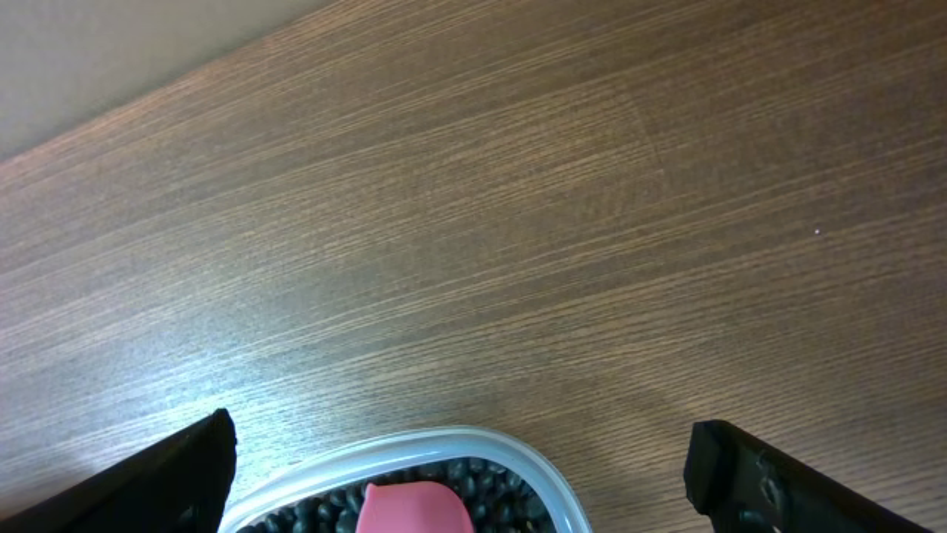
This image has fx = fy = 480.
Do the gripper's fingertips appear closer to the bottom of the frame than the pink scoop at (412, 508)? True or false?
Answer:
False
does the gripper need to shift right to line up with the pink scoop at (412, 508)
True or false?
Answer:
False
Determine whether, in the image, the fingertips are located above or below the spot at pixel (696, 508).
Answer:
Above
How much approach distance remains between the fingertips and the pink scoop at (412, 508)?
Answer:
About 5.7cm
